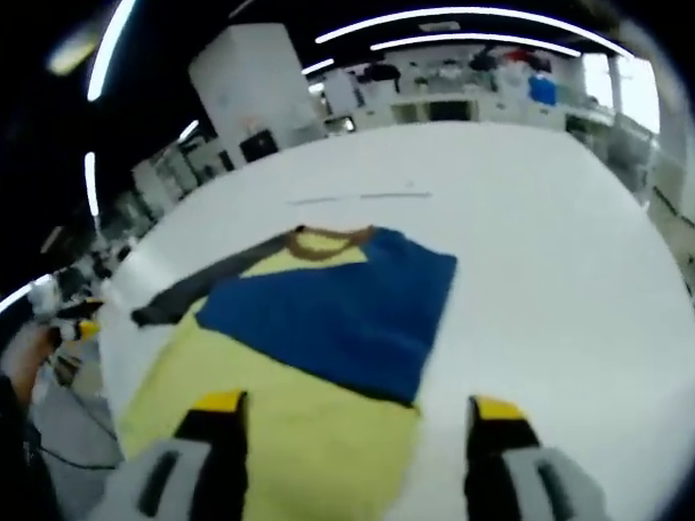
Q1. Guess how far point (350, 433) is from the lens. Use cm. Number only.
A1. 13.4

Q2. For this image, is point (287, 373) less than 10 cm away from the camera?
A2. No

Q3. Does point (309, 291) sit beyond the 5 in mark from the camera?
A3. Yes

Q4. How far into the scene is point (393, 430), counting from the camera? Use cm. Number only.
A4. 12.7

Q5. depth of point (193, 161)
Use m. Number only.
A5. 4.807

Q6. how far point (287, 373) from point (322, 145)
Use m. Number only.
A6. 0.921

